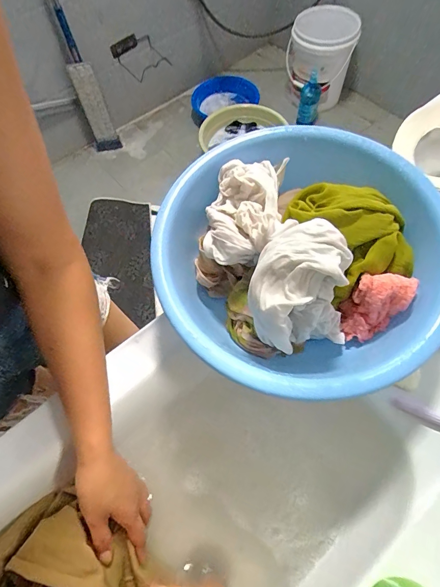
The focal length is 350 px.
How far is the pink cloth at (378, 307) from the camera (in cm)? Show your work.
Opposite edges: (397, 274), (348, 341)
Actual size: about 10.0 cm
Apparent size = sqrt((397 - 348)^2 + (341 - 274)^2) = 83 px
Distance from the camera = focal length * actual size / apparent size = 350 * 10.0 / 83 = 42.2 cm
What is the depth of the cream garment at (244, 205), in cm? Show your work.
Opposite edges: (235, 159), (235, 265)
Actual size: about 13.2 cm
Apparent size = 265 - 159 = 106 px
Distance from the camera = focal length * actual size / apparent size = 350 * 13.2 / 106 = 43.6 cm
